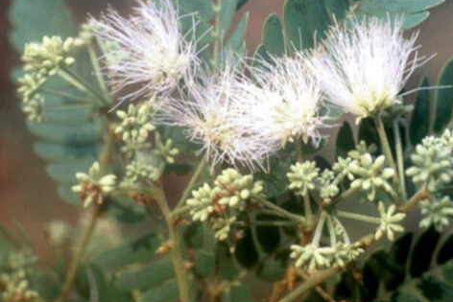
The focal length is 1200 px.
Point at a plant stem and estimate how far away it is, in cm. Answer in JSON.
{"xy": [400, 161], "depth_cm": 29.4}
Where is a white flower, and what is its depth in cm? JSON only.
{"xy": [366, 65], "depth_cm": 30.2}
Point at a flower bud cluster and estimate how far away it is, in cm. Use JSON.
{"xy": [41, 70], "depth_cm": 31.9}
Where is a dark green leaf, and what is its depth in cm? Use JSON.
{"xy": [314, 0], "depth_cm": 32.0}
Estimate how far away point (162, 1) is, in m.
0.325
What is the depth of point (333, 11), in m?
0.322
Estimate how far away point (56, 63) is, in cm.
31.9
